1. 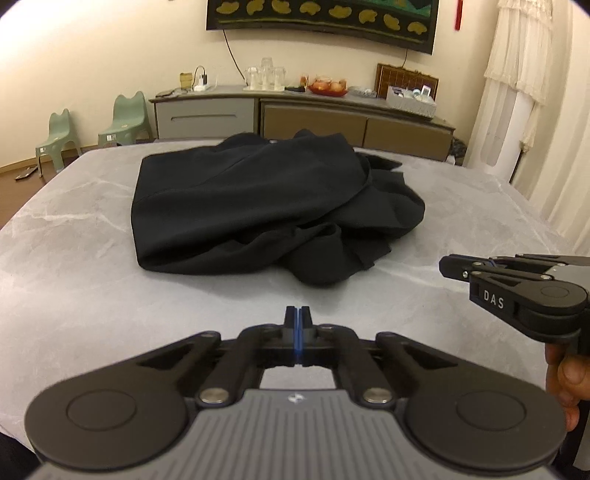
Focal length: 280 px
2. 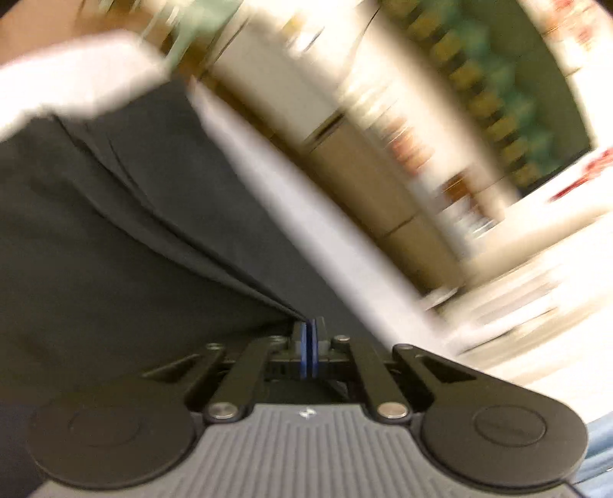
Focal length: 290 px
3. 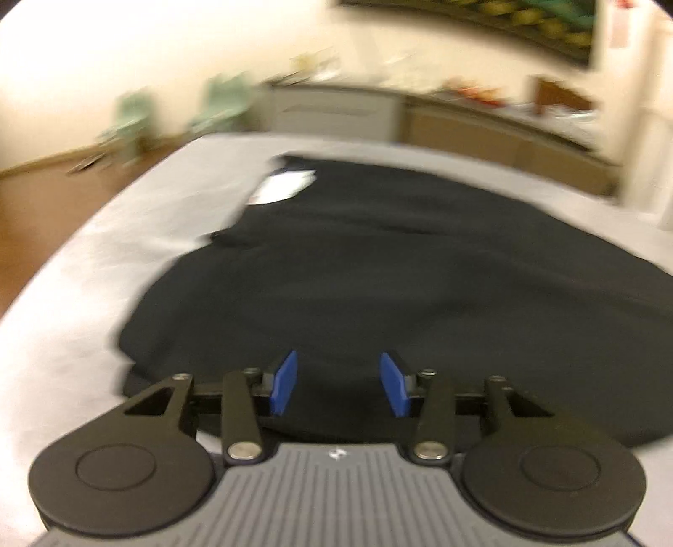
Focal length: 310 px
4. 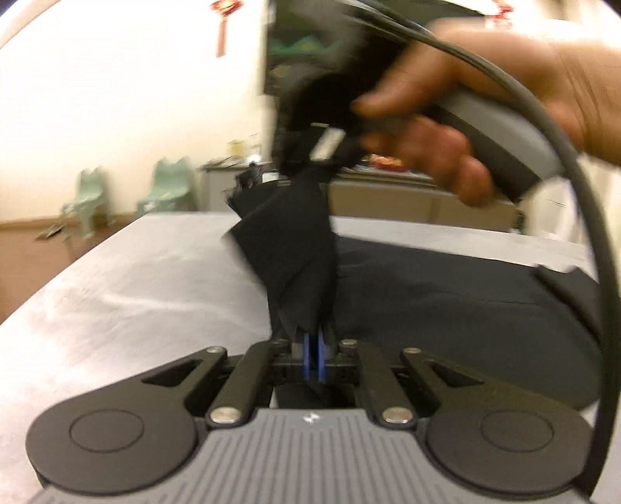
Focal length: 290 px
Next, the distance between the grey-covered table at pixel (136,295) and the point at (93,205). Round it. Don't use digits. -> Two hundred one centimetres.
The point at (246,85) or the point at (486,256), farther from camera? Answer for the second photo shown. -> The point at (486,256).
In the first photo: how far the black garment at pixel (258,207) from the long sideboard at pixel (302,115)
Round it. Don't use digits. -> One hundred twenty-four centimetres.
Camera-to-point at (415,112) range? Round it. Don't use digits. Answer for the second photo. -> One hundred twenty-nine centimetres.
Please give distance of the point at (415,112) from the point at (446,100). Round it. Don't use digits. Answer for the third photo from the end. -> Nineteen centimetres.
